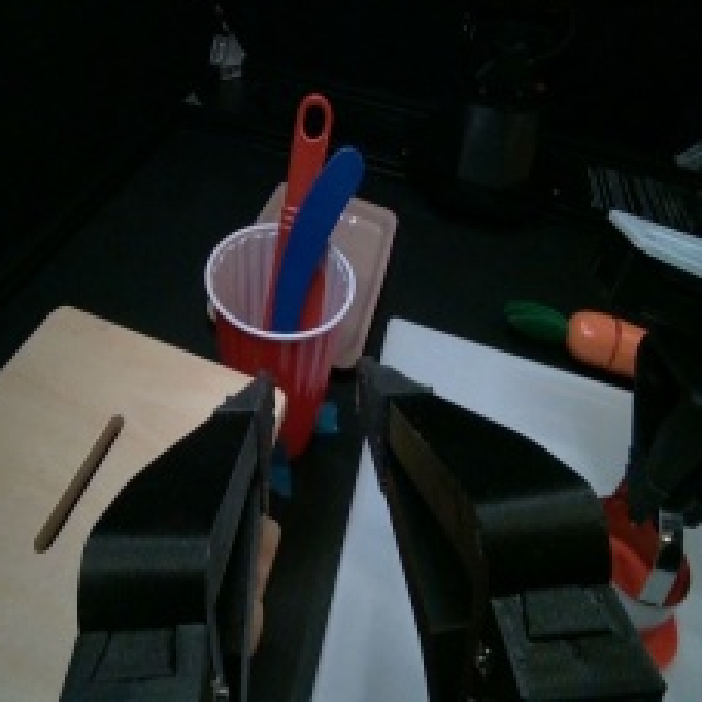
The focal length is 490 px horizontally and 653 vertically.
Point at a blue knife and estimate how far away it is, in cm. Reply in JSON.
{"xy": [307, 236], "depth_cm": 33.7}
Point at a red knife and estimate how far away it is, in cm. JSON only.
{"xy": [307, 143], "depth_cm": 34.1}
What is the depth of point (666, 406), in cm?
25.9
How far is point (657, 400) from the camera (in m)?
0.26
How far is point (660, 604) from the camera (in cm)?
26.4
